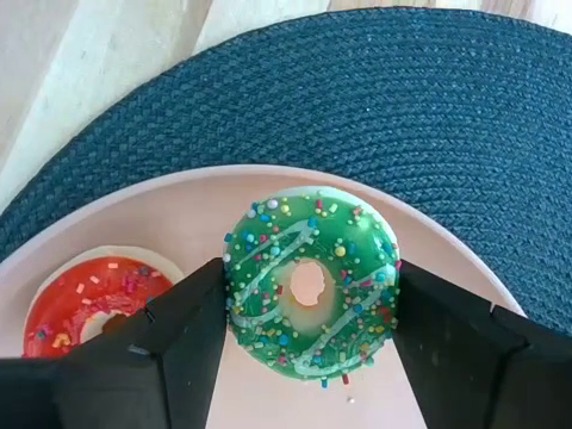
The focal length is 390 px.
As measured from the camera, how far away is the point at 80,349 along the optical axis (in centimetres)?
5.9

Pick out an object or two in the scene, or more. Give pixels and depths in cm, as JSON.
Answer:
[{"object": "pink plate", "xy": [196, 227], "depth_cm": 12.6}, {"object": "green donut", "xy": [310, 287], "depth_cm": 10.0}, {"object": "dark woven mat", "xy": [398, 107], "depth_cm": 15.2}, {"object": "red donut", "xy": [93, 303], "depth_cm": 10.5}]

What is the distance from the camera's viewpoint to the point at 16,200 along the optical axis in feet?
0.418

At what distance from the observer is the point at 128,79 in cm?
14.0

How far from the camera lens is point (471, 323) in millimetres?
71

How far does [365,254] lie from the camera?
0.092 meters

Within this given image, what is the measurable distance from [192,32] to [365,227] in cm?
10.4

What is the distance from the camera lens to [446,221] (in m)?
0.150

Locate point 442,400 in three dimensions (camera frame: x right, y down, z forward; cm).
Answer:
(3.3, 3.9, 8.1)

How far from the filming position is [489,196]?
0.505 feet

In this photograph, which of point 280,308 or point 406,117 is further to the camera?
point 406,117

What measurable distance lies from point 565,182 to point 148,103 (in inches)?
6.57

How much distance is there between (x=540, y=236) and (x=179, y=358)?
15.0 centimetres

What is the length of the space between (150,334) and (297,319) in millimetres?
41

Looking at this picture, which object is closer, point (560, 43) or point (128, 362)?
point (128, 362)

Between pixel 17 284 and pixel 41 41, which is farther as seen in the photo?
pixel 41 41

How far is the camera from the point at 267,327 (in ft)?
0.312

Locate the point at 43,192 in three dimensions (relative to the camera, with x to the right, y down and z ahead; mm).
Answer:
(-82, -7, 129)
